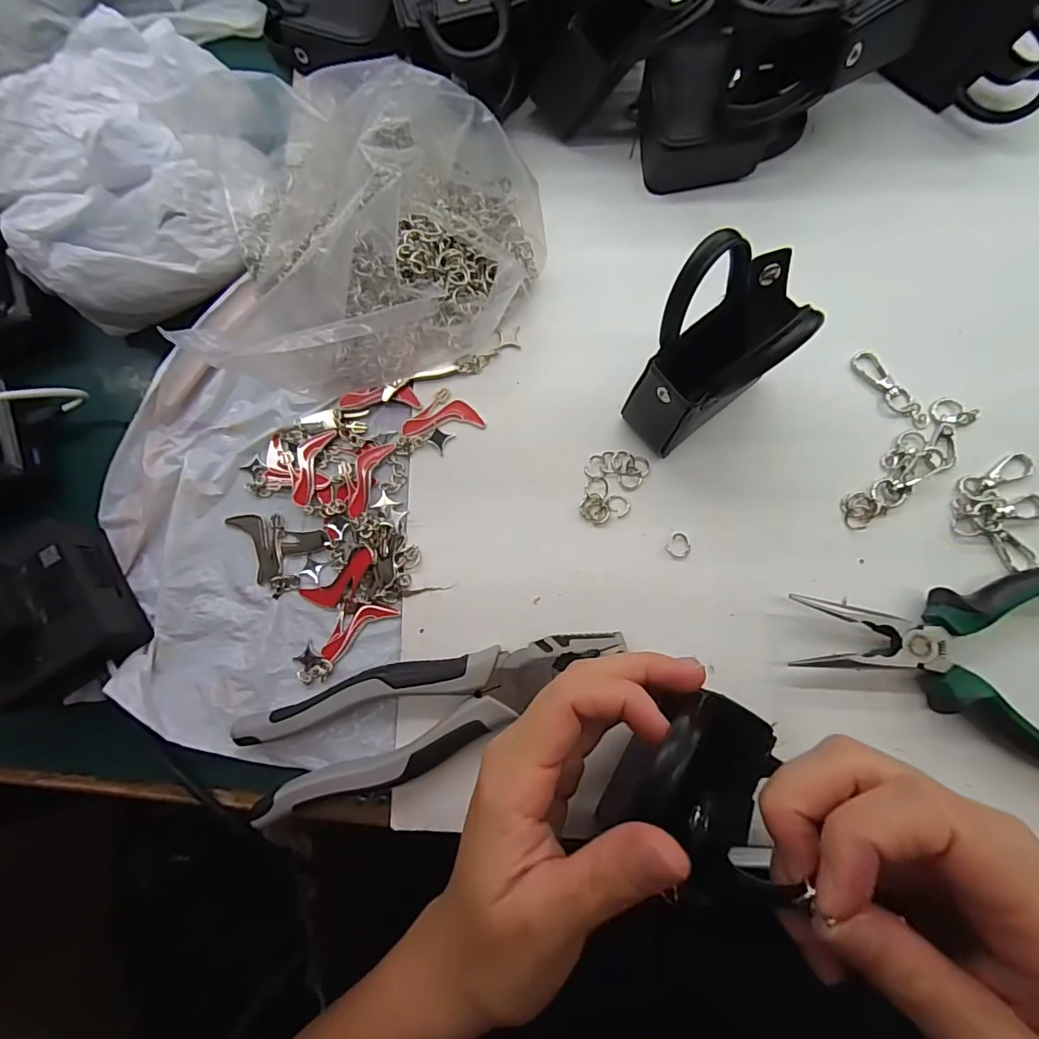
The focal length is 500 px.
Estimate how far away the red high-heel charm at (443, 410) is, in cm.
28.8
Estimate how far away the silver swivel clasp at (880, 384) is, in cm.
27.2
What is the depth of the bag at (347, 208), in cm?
28.4
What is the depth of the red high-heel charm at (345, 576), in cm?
27.2
